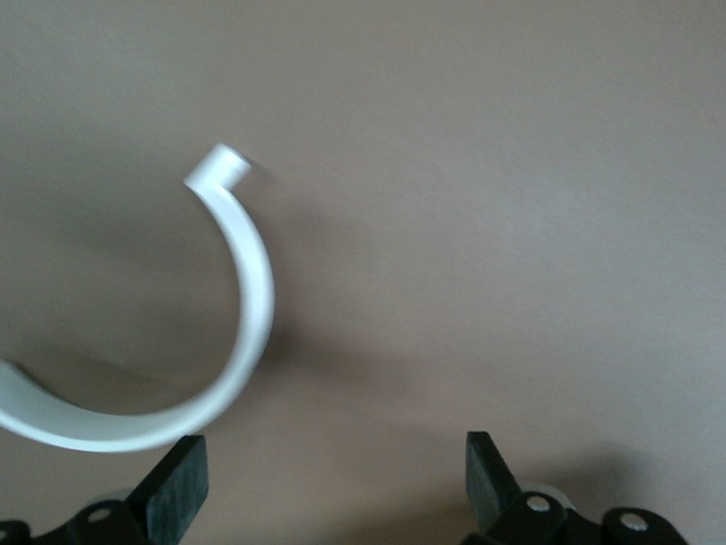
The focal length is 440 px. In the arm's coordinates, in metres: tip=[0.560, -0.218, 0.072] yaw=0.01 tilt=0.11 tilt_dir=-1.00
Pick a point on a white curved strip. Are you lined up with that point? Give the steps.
White curved strip: pixel (31, 411)
Spot straight below the gripper: (339, 362)
Offset right in the image ~ -0.159 m
Offset up in the image ~ -0.014 m
Image right, in the arm's axes = (cos(yaw), sin(yaw)) = (cos(0.01), sin(0.01)) = (1.000, 0.010)
Image up, in the arm's axes = (-sin(yaw), cos(yaw)) = (-0.010, 1.000)
Move = offset right * image right + offset up * image up = -0.159 * (1.000, 0.010) + (-0.014) * (-0.010, 1.000) = (-0.159, -0.016) m
Goal = tip + move = (0.560, -0.218) + (-0.159, -0.016) = (0.401, -0.234) m
Length of the move = sqrt((-0.159)**2 + (-0.016)**2) = 0.160 m
Lined up (within 0.02 m)? 0.160 >= 0.02, so no
